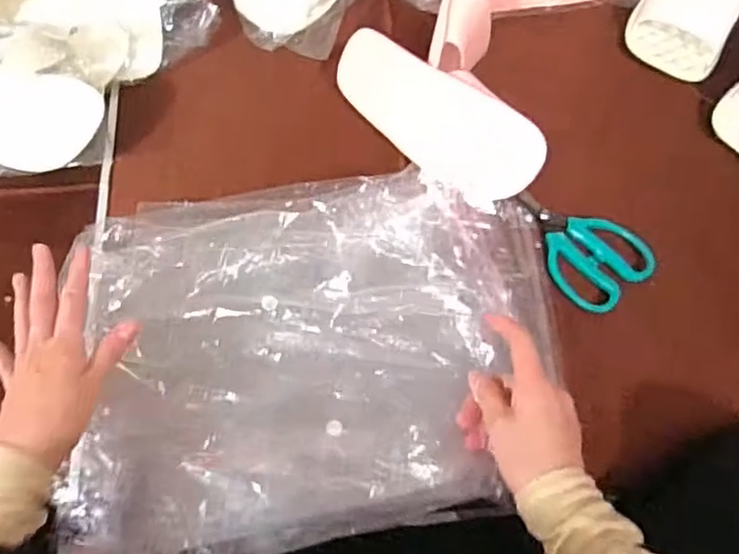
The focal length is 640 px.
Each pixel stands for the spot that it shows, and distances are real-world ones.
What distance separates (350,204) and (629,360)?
0.28 m

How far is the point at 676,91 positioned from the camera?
0.68 metres

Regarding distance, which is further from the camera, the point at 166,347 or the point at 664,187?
the point at 664,187

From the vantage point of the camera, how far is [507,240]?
2.025 ft

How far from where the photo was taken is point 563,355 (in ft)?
1.93

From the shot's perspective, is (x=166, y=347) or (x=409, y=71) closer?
(x=166, y=347)

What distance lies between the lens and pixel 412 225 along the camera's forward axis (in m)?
0.59

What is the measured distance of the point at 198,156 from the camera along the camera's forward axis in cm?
66.1

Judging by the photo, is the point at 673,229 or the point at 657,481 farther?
the point at 673,229

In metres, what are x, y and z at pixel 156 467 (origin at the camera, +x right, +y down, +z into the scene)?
(-0.172, 0.152, 0.514)

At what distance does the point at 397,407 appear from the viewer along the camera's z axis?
20.94 inches

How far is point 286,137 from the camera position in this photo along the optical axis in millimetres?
672

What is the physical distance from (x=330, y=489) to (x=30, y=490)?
0.22m

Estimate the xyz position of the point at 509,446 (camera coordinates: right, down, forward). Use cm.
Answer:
(9.7, 11.7, 46.7)

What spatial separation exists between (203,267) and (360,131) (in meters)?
0.23

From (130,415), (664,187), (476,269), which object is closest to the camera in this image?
(130,415)

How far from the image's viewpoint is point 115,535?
0.50m

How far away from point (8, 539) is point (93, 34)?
51.0 cm

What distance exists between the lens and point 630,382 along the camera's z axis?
1.892 ft

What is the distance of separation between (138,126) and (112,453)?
33.6 cm

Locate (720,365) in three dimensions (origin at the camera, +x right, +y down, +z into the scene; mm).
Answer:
(294, 72, 570)

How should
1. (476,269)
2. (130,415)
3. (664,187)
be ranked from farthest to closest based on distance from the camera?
(664,187)
(476,269)
(130,415)

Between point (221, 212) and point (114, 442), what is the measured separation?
224 mm
